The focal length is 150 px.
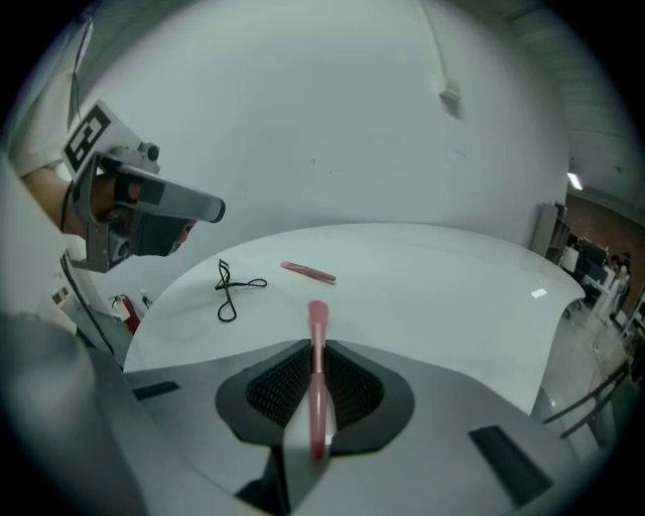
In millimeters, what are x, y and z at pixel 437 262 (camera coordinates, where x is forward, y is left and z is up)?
(252, -229, 7)

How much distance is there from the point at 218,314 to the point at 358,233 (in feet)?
1.255

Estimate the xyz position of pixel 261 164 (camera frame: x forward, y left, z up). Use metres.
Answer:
(0.446, 0.194, 0.342)

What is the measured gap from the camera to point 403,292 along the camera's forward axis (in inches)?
7.23

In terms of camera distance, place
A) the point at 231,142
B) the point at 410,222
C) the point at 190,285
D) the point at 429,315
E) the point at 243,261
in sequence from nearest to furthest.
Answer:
the point at 429,315
the point at 190,285
the point at 243,261
the point at 231,142
the point at 410,222

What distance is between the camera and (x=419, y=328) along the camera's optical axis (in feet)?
0.433

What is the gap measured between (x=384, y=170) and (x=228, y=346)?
0.610 metres

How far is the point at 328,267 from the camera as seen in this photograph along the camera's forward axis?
0.252 m

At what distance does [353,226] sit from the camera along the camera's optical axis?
19.43 inches

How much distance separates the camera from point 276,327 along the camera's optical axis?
0.145 meters

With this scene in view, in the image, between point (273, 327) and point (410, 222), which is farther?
point (410, 222)

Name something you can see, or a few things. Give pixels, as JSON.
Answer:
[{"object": "pink stick", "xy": [317, 320]}]

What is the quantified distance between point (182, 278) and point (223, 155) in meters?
0.464

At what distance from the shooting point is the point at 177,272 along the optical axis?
0.588m

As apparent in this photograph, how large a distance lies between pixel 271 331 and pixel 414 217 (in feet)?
2.057

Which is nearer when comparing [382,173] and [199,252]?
[382,173]

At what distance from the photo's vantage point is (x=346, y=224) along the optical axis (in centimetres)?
51.5

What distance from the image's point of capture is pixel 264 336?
0.135 meters
